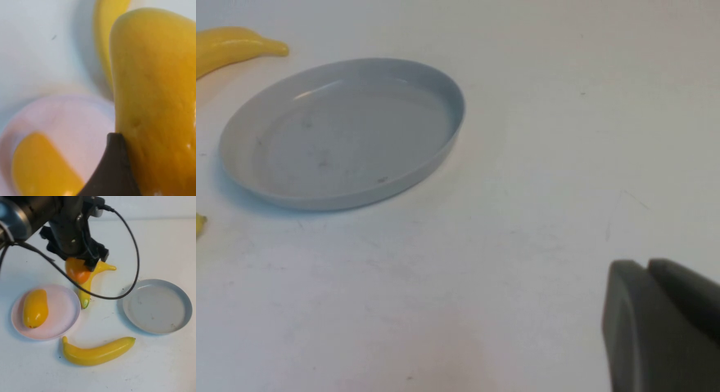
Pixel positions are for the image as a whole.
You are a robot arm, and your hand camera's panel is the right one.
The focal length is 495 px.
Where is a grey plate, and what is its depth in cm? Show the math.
Pixel: (344, 132)
Edge pixels: (224, 165), (464, 105)
Apparent size = √((464 − 224)² + (165 − 105)²) = 247 px
Real size ≈ 18.2 cm
Depth = focal length × real size / apparent size = 495 × 18.2 / 247 = 36.5 cm
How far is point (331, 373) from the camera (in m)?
0.246
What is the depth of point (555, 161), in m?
0.350
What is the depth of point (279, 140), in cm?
39.6
